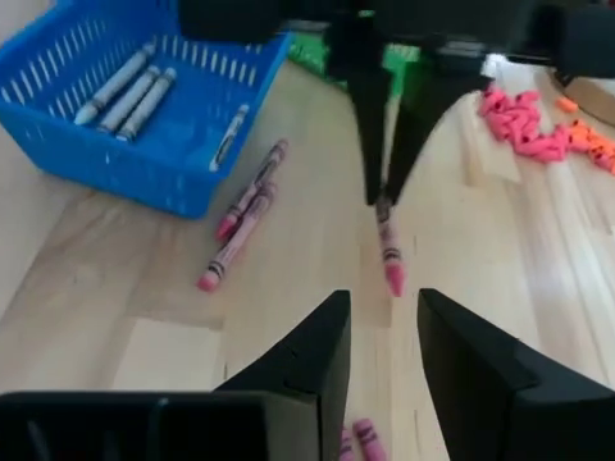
20 cm forward along the gripper axis — would that still leave it short of the blue basket at (x=35, y=81)? Yes or no?
no
Please report the distance between the lens and the pink crayon at (x=263, y=200).
25.3 cm
hand lined up w/ the pink crayon at (x=263, y=200) to within 5 cm? Yes or no?
no
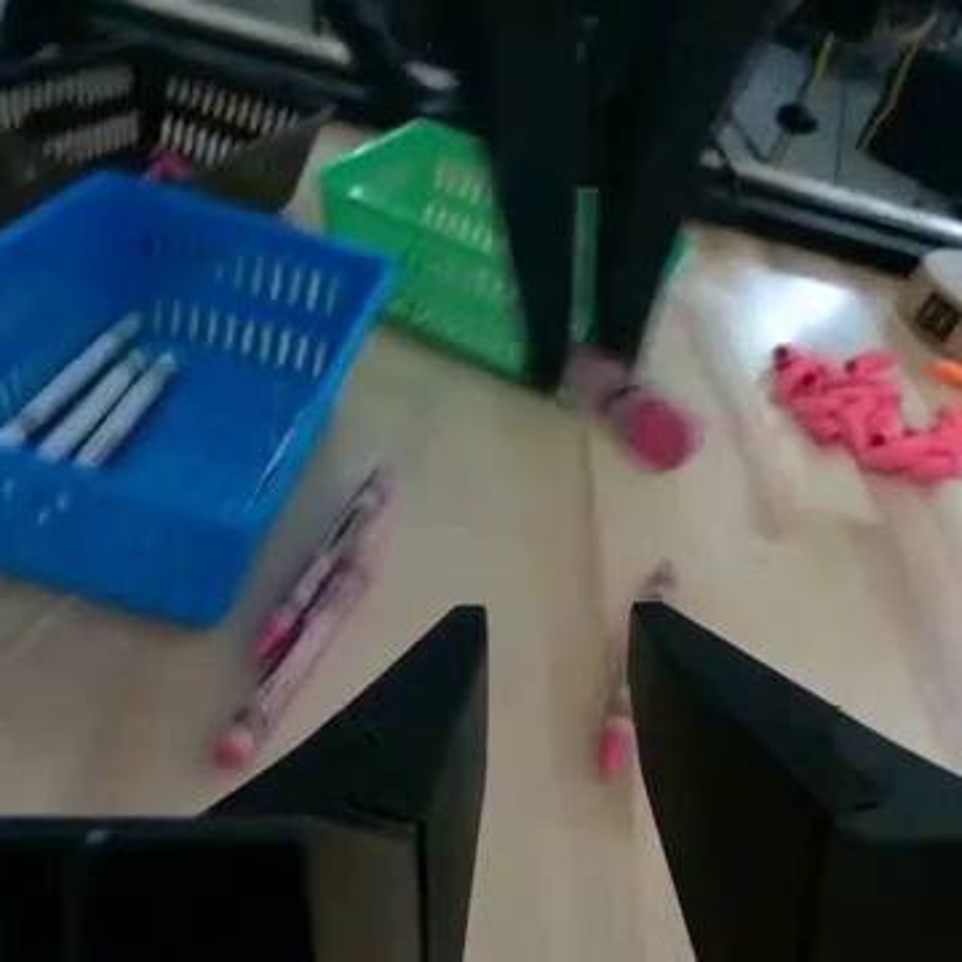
14 cm forward along the gripper axis — would that still leave it short of the pink crayon at (x=239, y=744)? Yes or no?
no
Please report the distance between the lens and the blue basket at (x=257, y=295).
32.7 cm
hand lined up w/ the blue basket at (x=257, y=295) to within 4 cm? Yes or no?
no
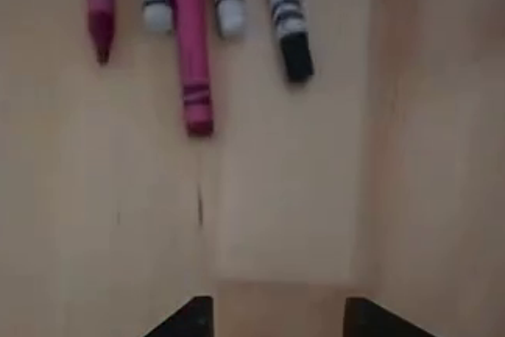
10 cm forward along the gripper axis — would that still leave it short of the pink crayon at (x=194, y=36)? Yes or no?
no
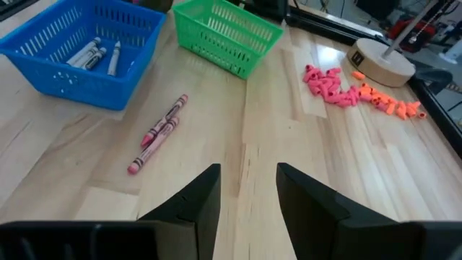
20 cm forward along the gripper axis — would that still leave it short of the blue basket at (x=39, y=46)? Yes or no?
no
